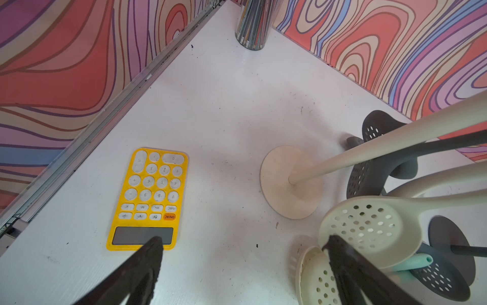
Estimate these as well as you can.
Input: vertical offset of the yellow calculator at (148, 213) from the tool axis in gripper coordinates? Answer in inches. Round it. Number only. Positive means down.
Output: 4
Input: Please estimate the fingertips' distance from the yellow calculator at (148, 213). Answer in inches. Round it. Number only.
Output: 8
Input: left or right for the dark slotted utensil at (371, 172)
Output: right
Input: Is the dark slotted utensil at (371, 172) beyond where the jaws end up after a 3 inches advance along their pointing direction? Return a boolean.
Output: true
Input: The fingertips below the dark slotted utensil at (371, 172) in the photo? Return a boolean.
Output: true
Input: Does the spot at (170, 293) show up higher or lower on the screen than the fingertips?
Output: lower
